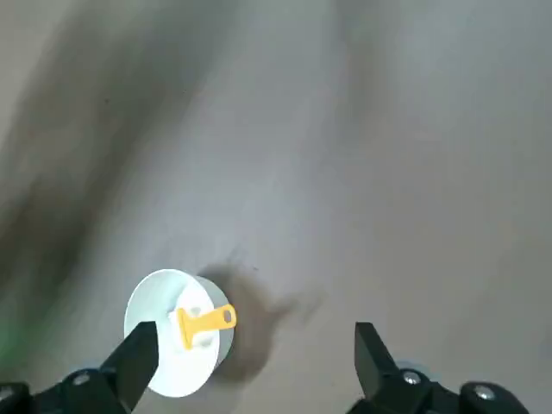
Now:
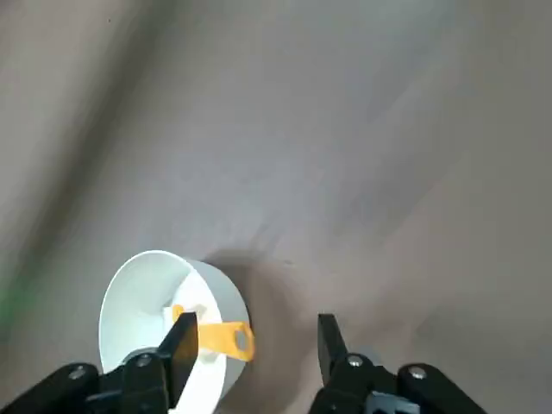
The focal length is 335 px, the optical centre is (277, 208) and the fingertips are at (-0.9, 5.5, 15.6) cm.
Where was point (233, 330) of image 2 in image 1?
[223, 310]
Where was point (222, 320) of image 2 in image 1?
[214, 308]
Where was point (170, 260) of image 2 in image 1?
[175, 275]
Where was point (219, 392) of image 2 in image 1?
[214, 365]
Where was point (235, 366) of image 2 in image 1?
[225, 339]
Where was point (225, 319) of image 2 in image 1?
[217, 306]
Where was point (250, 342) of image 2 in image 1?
[234, 314]
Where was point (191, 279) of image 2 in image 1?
[189, 287]
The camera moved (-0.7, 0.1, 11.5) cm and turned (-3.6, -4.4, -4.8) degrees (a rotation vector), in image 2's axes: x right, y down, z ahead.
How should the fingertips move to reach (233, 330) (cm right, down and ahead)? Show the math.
In image 1: (223, 310)
Lens distortion: small
Without the rotation = (223, 310) rotated by (3.6, 4.4, 4.8) degrees = (243, 283)
Parallax in y = 283 - 330 = -47 px
Pixels from centre = 283 - 208 = 75 px
Depth = (focal length · move down - pixels from centre · move ahead) / parallax = (335 · 0.1 - 75 · 11.5) / (-47) = (33.5 - 862.5) / (-47) = -829 / (-47) = 17.6 cm
Right of the camera = (x - centre x) · depth / focal length = (233 - 277) · 17.6 / 335 = -2.3 cm
Down from the camera = (y - centre y) · depth / focal length = (330 - 208) · 17.6 / 335 = 6.4 cm
Offset = (right, down, depth) - fingertips = (-2.3, 6.4, 17.6) - (-0.9, 5.5, 15.6) = (-1.4, 0.9, 2.0) cm
Would the fingertips close on that exact spot? no
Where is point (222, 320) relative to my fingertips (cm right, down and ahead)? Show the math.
In image 1: (214, 308)
Lens distortion: small
Without the rotation = (214, 308) rotated by (3.6, 4.4, 4.8) degrees = (234, 280)
Parallax in y = 280 - 320 = -40 px
Pixels from centre = 280 - 208 = 72 px
Depth = (focal length · move down - pixels from centre · move ahead) / parallax = (335 · 0.1 - 72 · 11.5) / (-40) = (33.5 - 828) / (-40) = -794.5 / (-40) = 19.9 cm
Right of the camera = (x - centre x) · depth / focal length = (222 - 277) · 19.9 / 335 = -3.3 cm
Down from the camera = (y - centre y) · depth / focal length = (320 - 208) · 19.9 / 335 = 6.7 cm
Offset = (right, down, depth) - fingertips = (-3.3, 6.7, 19.9) - (-0.9, 5.5, 15.6) = (-2.4, 1.2, 4.3) cm
Would the fingertips close on that exact spot? no
